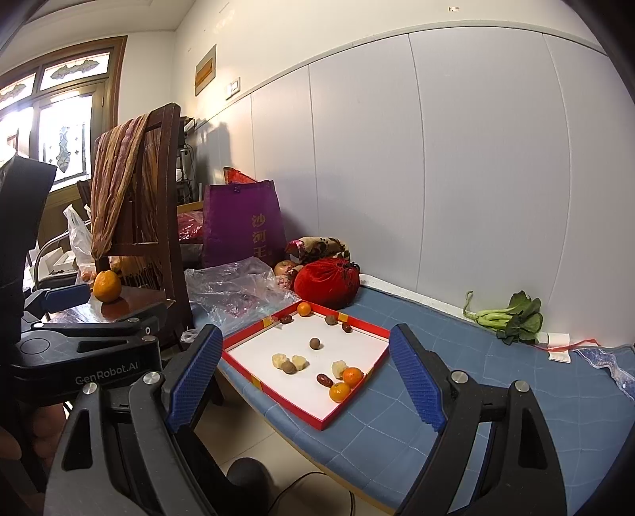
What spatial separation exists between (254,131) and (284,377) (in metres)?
1.013

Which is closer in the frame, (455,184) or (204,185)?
(455,184)

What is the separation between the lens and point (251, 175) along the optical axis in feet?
3.614

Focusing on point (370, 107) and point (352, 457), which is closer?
point (352, 457)

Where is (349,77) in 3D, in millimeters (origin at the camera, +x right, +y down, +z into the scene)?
(136, -556, 583)

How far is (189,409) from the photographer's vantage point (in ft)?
0.236

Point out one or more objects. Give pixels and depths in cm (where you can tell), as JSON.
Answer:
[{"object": "red-rimmed white tray", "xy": [278, 391]}, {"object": "larger orange", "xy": [106, 286], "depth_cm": 47.7}, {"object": "apple", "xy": [285, 266], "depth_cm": 76.7}]

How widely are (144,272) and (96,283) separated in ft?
0.792

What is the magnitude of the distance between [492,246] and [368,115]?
0.485 metres

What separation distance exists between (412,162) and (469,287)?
357 millimetres

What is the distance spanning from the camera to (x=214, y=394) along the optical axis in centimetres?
68.1

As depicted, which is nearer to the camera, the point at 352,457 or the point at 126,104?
the point at 352,457

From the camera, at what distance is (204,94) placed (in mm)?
1298

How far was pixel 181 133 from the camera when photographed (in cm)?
116.0

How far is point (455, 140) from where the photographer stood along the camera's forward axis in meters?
0.445

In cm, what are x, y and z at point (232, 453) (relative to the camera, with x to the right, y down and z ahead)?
(-21.2, 57.2, 52.5)

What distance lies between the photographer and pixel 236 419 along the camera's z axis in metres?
0.648

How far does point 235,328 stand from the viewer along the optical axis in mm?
523
